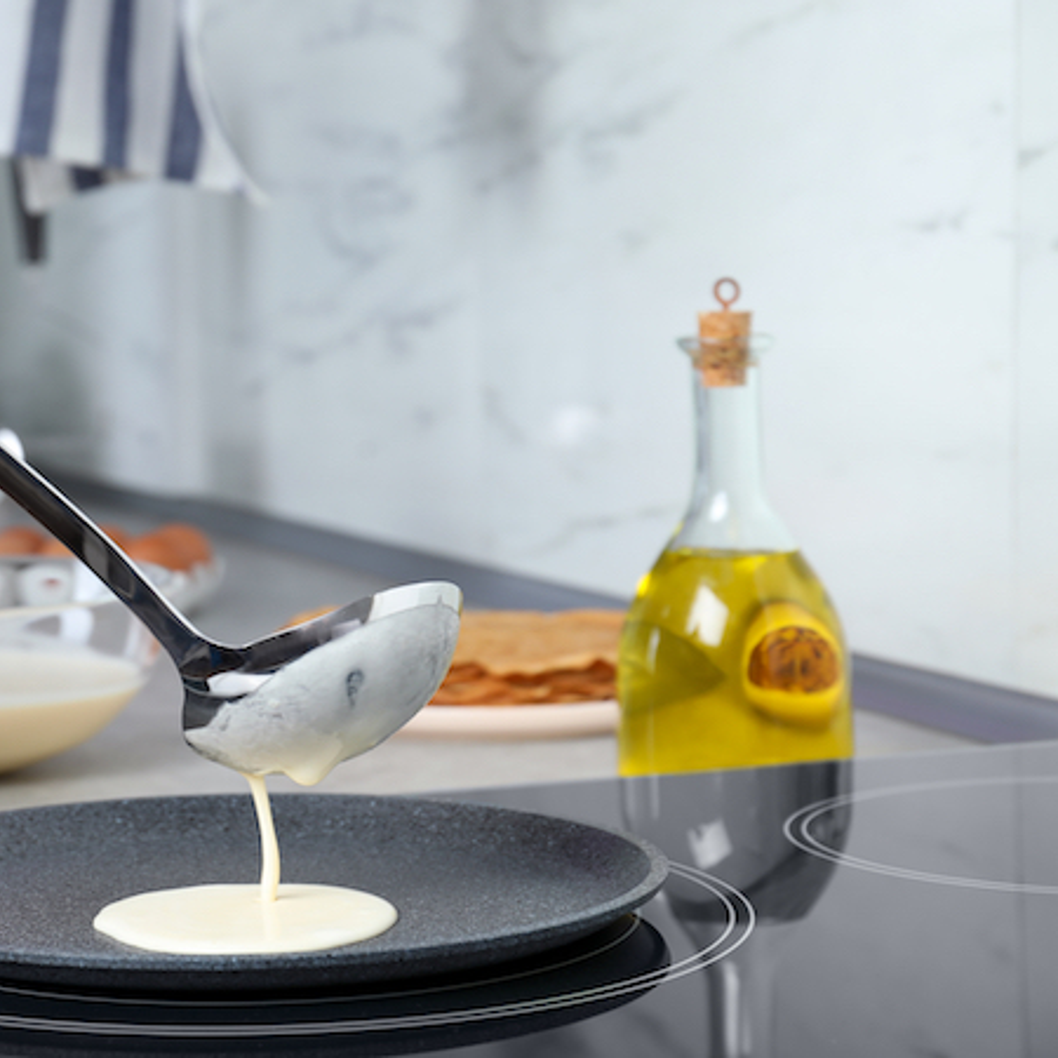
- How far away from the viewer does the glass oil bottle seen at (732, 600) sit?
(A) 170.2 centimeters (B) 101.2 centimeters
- B
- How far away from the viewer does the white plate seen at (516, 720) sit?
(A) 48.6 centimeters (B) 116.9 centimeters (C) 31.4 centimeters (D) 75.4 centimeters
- B
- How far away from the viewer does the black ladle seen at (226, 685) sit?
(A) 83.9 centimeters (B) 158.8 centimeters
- A
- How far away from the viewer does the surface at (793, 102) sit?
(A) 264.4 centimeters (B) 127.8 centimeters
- B
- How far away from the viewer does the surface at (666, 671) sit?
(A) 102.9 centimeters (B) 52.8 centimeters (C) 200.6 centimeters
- A
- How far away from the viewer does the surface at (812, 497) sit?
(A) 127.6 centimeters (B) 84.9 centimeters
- A
